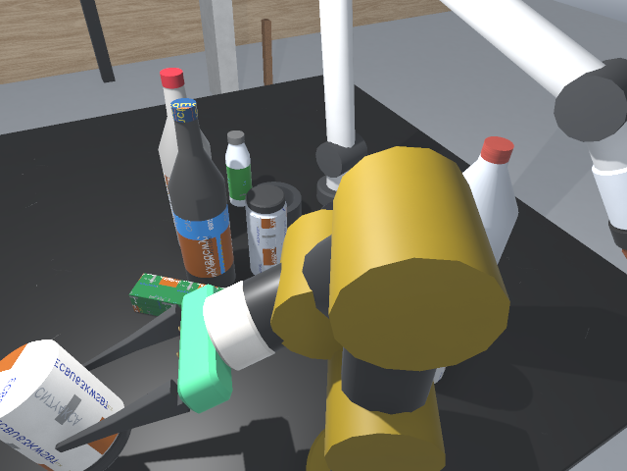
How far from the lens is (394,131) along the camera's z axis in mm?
1133

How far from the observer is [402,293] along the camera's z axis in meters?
0.230

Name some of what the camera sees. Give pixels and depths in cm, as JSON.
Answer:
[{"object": "bottle", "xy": [199, 204], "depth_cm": 59.9}, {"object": "jar", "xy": [55, 408], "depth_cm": 39.3}]

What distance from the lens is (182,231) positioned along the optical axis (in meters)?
0.635

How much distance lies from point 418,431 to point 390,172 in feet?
0.638

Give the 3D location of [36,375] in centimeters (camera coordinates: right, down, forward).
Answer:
(-23.5, 11.8, 38.6)

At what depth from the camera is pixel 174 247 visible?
2.604 ft

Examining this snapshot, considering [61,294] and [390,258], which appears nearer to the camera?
[390,258]

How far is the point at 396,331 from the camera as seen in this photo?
0.250 meters

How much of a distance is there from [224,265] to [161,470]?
28.3cm

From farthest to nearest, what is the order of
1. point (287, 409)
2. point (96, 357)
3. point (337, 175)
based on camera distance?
point (337, 175), point (287, 409), point (96, 357)

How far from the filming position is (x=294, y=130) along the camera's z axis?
1121mm

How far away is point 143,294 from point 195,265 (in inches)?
3.31

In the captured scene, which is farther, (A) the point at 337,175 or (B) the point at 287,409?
(A) the point at 337,175

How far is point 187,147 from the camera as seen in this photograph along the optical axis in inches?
22.31

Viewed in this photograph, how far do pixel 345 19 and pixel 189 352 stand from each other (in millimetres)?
550

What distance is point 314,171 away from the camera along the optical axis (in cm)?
98.9

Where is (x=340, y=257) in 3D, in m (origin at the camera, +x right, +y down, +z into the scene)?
(0.015, 0.012, 0.250)
